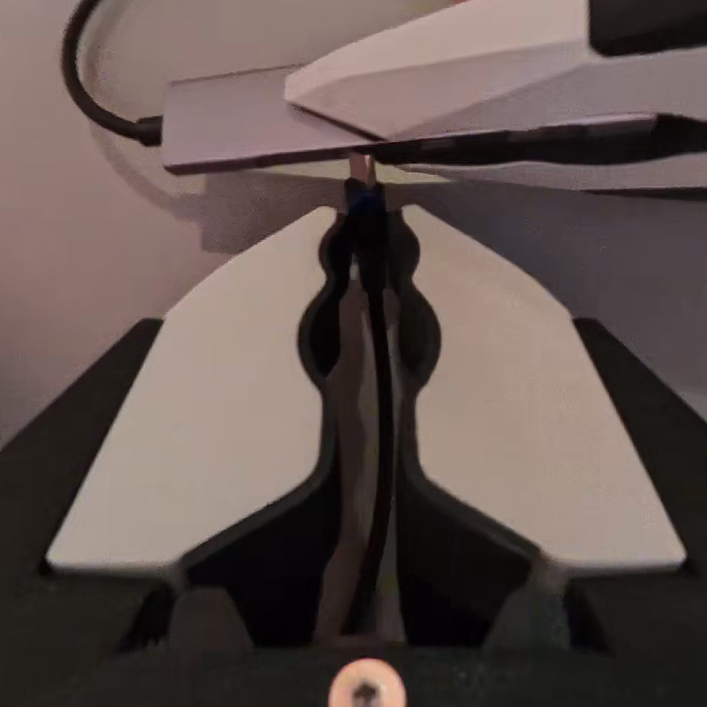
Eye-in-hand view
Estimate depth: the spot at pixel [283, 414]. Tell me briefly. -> 81 mm.
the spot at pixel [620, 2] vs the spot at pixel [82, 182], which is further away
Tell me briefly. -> The spot at pixel [82, 182] is the farther one.
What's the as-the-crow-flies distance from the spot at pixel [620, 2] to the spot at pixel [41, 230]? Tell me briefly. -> Looks like 153 mm.
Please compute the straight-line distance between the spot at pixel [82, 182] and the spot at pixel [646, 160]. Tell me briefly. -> About 144 mm, straight-line.
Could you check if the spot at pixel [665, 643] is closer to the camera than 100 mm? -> Yes
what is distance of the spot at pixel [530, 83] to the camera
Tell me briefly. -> 94 mm from the camera.
